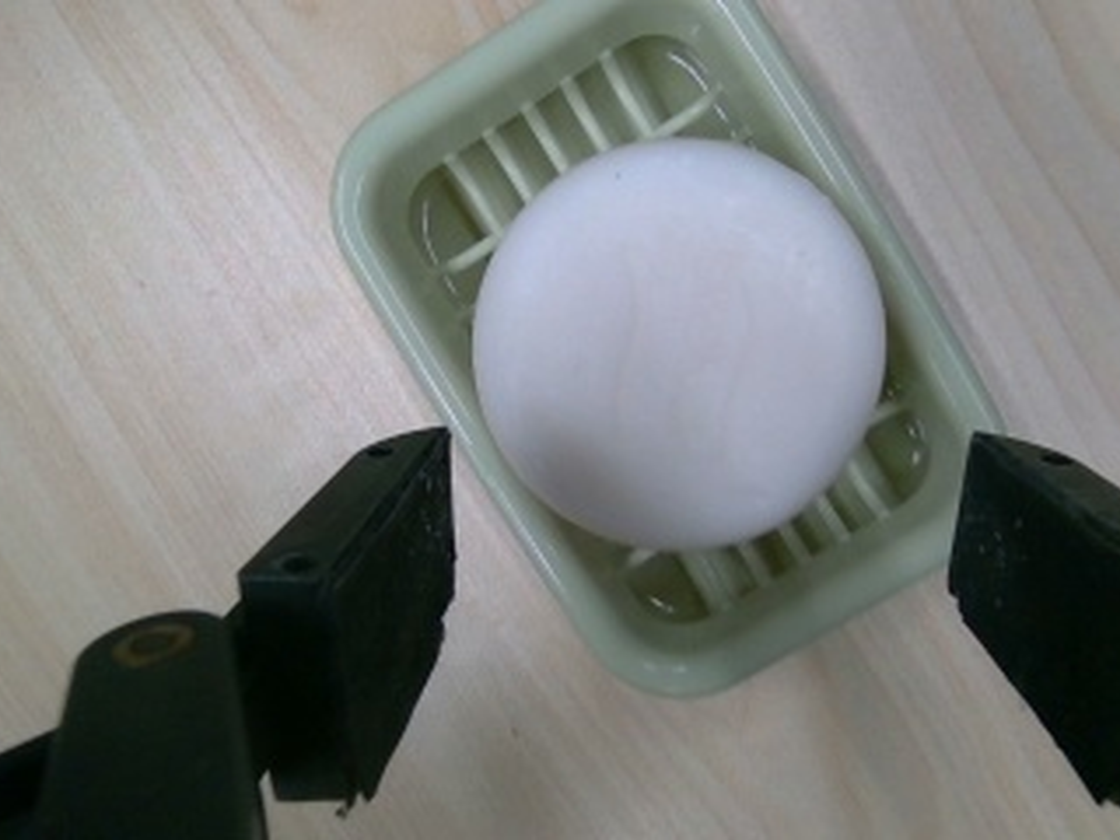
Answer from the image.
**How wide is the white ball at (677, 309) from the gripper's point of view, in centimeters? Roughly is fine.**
6

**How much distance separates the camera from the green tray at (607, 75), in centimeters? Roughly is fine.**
14

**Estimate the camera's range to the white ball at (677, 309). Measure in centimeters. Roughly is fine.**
11

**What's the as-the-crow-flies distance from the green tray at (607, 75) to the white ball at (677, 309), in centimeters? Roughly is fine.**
6

